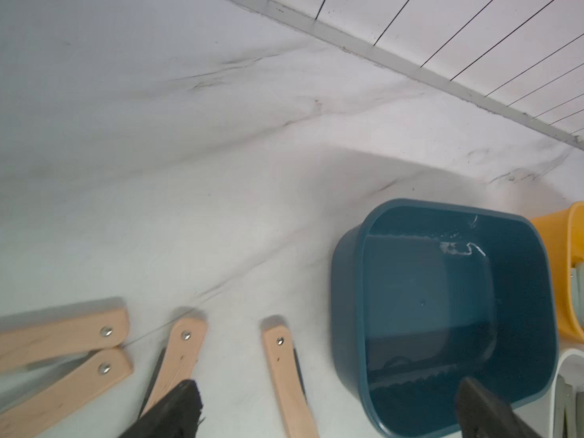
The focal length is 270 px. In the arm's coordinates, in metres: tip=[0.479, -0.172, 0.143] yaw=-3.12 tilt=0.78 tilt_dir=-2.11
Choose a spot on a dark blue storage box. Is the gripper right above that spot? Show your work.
Dark blue storage box: pixel (444, 295)
Where the gripper would land: (245, 335)
Gap right in the picture ≈ 0.219 m
Gap up in the picture ≈ 0.025 m
Picture right, in the arm's axes = (cos(yaw), sin(yaw)) = (cos(-3.12), sin(-3.12)) = (-1.000, -0.022)
Picture up, in the arm's axes = (-sin(yaw), cos(yaw)) = (0.022, -1.000)
Move = gap right · picture right + gap up · picture up = 0.219 · (-1.000, -0.022) + 0.025 · (0.022, -1.000) = (-0.218, -0.030) m
Goal = tip + move = (0.479, -0.172) + (-0.218, -0.030) = (0.261, -0.202) m
Distance to move = √((-0.218)² + (-0.030)²) = 0.220 m
Lined up (within 0.02 m)? 0.220 ≥ 0.02, so no
